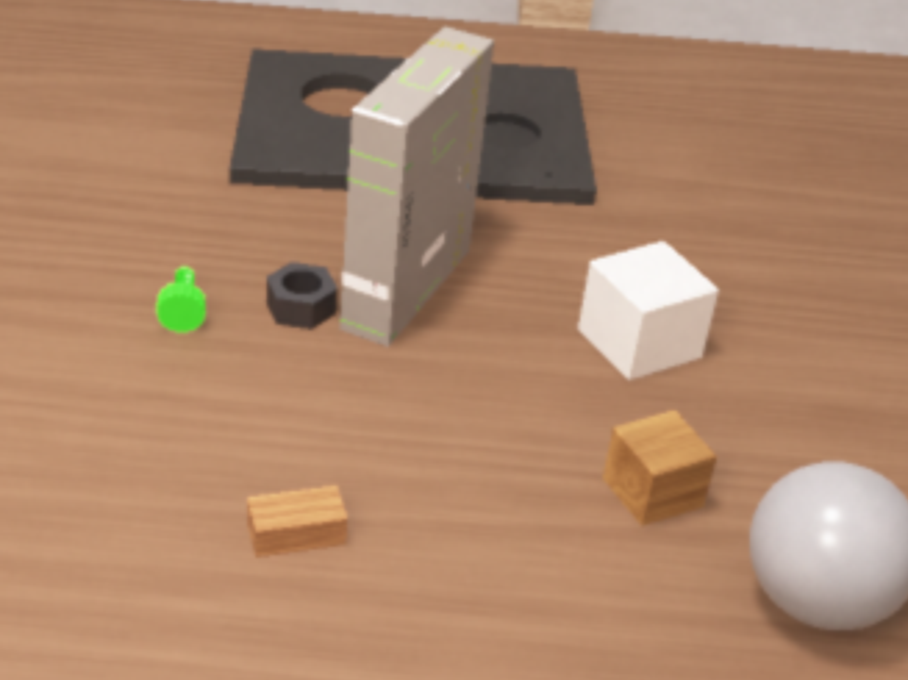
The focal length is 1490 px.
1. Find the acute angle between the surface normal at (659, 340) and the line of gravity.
About 90 degrees.
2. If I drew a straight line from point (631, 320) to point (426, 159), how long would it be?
About 12 cm.
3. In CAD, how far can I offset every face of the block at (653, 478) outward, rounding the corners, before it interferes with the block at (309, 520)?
About 12 cm.
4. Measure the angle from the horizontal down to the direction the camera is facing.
About 38 degrees.
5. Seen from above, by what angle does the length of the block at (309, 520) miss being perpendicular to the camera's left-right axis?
About 69 degrees.
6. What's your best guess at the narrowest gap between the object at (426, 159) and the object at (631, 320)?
About 8 cm.
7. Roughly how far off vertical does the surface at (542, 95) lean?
About 90 degrees.
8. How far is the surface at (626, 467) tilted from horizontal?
About 89 degrees.
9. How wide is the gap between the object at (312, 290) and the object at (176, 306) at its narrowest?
About 3 cm.
